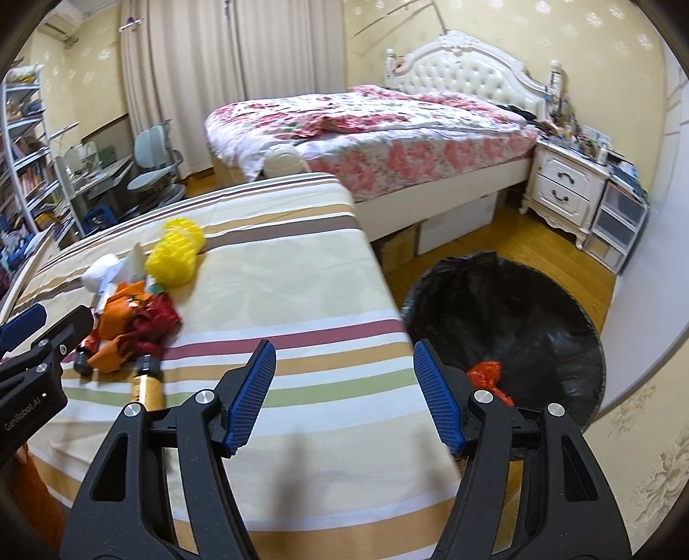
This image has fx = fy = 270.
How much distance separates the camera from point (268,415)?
136mm
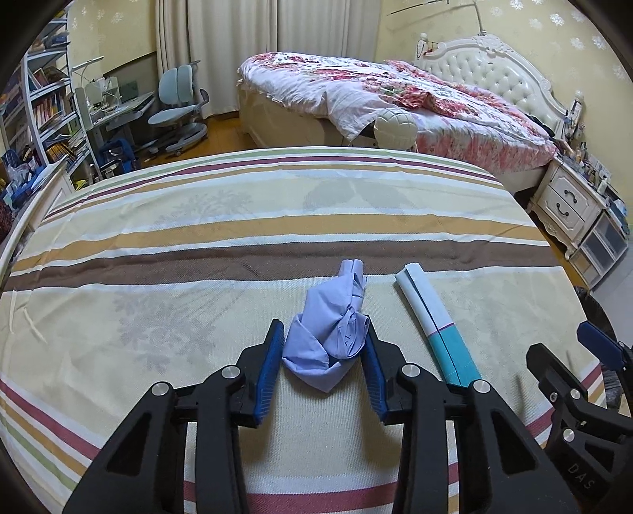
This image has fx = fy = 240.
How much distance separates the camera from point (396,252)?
166mm
